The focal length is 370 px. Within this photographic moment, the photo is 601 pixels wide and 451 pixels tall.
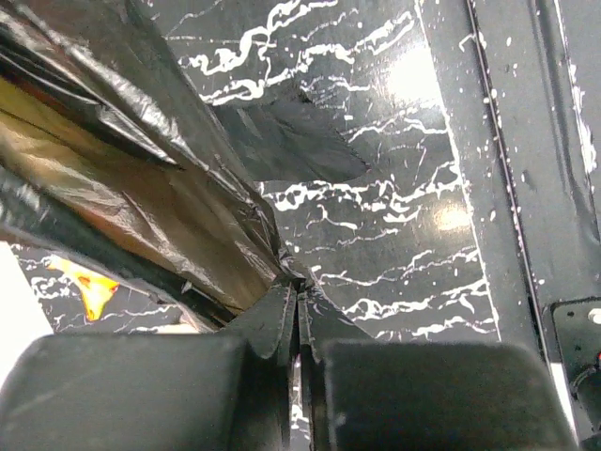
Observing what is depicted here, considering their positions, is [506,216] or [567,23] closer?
[567,23]

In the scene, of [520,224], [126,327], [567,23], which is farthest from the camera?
[126,327]

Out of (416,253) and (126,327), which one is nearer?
(416,253)

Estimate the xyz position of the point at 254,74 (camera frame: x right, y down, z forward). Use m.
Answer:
(-0.051, -0.169, 0.399)

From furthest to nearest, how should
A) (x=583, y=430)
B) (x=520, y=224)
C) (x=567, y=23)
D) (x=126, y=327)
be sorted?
(x=126, y=327) > (x=583, y=430) > (x=520, y=224) > (x=567, y=23)

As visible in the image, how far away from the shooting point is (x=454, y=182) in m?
0.369

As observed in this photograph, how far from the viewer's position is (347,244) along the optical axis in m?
0.424

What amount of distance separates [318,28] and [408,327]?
342 mm

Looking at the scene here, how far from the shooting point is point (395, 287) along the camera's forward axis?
422 millimetres

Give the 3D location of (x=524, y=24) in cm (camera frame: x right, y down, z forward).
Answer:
(19.2, -17.6, 31.2)

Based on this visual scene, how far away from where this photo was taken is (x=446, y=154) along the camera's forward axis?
1.193 feet

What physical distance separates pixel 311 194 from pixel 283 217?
47 millimetres

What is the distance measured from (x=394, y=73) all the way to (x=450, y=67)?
0.170 feet

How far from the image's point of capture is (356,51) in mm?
361

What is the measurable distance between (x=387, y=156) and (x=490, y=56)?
0.414ft

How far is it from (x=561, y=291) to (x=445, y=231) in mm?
127

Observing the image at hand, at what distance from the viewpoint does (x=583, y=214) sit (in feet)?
1.112

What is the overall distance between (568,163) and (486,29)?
0.465 ft

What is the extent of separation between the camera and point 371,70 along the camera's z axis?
36.2 centimetres

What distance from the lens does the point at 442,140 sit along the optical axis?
0.361 meters

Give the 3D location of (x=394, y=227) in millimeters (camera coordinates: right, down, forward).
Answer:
(102, -1, 401)

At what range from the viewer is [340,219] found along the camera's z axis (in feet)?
1.371
